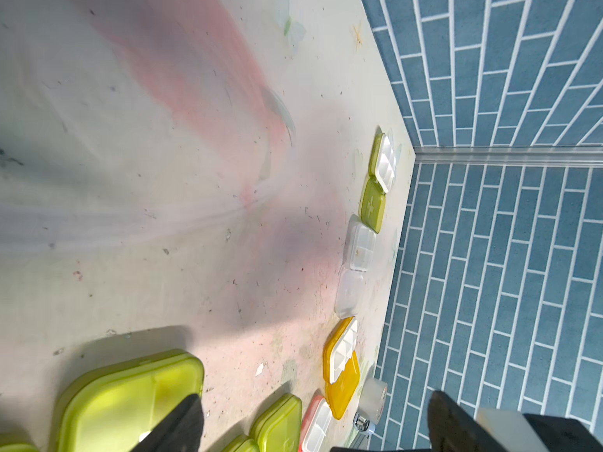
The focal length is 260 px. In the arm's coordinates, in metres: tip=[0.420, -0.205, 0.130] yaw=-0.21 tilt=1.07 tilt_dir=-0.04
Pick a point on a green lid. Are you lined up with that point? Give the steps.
Green lid: at (275, 430)
Going straight down, the gripper lands at: (140, 310)
Error right in the picture: about 0.086 m
Error up in the picture: about -0.171 m
Picture right, in the arm's axes = (cos(yaw), sin(yaw)) = (cos(-0.21), sin(-0.21)) = (0.978, -0.208)
Picture up, in the arm's axes = (-sin(yaw), cos(yaw)) = (0.208, 0.978)
Move = error right * picture right + error up * picture up = 0.086 * (0.978, -0.208) + (-0.171) * (0.208, 0.978) = (0.049, -0.185) m
Goal = tip + move = (0.420, -0.205) + (0.049, -0.185) = (0.469, -0.390) m
Distance to move = sqrt(0.049^2 + (-0.185)^2) = 0.191 m
Lined up (within 0.02 m)? 0.191 >= 0.02, so no
